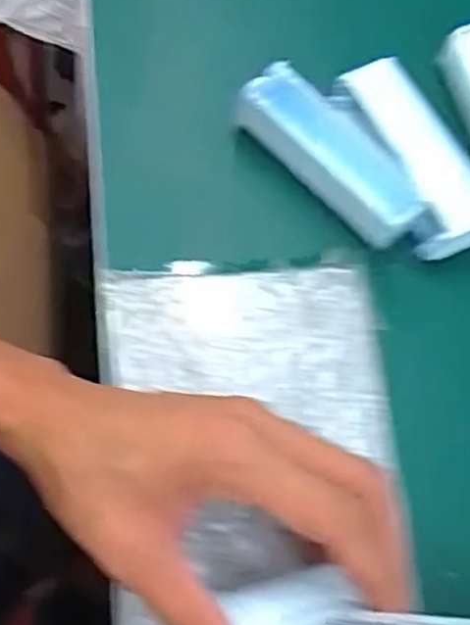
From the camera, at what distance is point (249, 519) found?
0.339 m

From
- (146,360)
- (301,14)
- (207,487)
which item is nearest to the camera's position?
(207,487)

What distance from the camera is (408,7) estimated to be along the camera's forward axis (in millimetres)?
588

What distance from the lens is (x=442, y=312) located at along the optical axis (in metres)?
0.409

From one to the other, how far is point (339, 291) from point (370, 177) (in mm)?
56

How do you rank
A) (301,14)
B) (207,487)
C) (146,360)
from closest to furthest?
(207,487), (146,360), (301,14)

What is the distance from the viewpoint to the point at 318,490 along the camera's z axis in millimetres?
276

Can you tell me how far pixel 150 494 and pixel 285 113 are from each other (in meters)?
0.208

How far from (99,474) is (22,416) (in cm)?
4.4

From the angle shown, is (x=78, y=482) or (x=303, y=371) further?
(x=303, y=371)

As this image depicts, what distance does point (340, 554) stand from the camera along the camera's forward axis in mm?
273

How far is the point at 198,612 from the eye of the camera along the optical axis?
0.869 ft

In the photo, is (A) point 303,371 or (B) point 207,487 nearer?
(B) point 207,487

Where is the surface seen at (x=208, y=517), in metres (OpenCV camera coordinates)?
(-0.013, 0.090, 0.339)

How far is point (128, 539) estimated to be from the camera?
27.5 cm

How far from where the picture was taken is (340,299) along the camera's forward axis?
0.385m

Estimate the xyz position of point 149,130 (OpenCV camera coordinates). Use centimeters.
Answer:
(-9.0, -18.8, 79.5)

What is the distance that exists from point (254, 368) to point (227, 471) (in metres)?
0.097

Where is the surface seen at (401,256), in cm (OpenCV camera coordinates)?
(8.0, -2.8, 39.5)

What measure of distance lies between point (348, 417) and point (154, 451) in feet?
0.383

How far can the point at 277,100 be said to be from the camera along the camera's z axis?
39.2 centimetres

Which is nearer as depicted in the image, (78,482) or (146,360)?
(78,482)

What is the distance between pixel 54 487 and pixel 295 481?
9.3 cm
